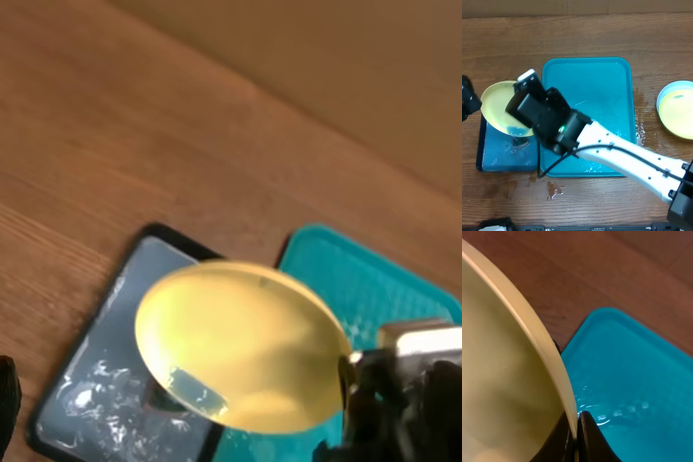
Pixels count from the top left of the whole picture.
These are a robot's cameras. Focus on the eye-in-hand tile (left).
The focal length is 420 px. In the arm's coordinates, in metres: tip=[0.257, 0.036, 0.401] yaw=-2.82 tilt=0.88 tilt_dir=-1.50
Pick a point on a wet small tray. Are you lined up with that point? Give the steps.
Wet small tray: pixel (99, 386)
Going straight down, the gripper lands at: (110, 396)
Error right in the picture: about -0.013 m
Error up in the picture: about 0.009 m
Picture right, in the arm's axes = (cos(yaw), sin(yaw)) = (cos(-2.82), sin(-2.82)) = (-0.949, -0.316)
Picture up, in the arm's axes = (-sin(yaw), cos(yaw)) = (0.316, -0.949)
Move = error right * picture right + error up * picture up = -0.013 * (-0.949, -0.316) + 0.009 * (0.316, -0.949) = (0.015, -0.004) m
New position = tip + move = (0.257, 0.036) + (0.015, -0.004) = (0.272, 0.032) m
Distance to move = sqrt(0.015^2 + (-0.004)^2) = 0.016 m
Lined up (within 0.02 m)? 0.016 < 0.02, so yes
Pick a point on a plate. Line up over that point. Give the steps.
Plate: pixel (240, 339)
Going straight down, the gripper lands at: (110, 396)
Error right in the picture: about 0.095 m
Error up in the picture: about 0.046 m
Picture right, in the arm's axes = (cos(yaw), sin(yaw)) = (cos(-2.82), sin(-2.82)) = (-0.949, -0.316)
Picture up, in the arm's axes = (-sin(yaw), cos(yaw)) = (0.316, -0.949)
Move = error right * picture right + error up * picture up = 0.095 * (-0.949, -0.316) + 0.046 * (0.316, -0.949) = (-0.076, -0.074) m
New position = tip + move = (0.257, 0.036) + (-0.076, -0.074) = (0.181, -0.038) m
Distance to move = sqrt((-0.076)^2 + (-0.074)^2) = 0.106 m
Lined up to begin with (within 0.02 m)? 0.106 >= 0.02, so no
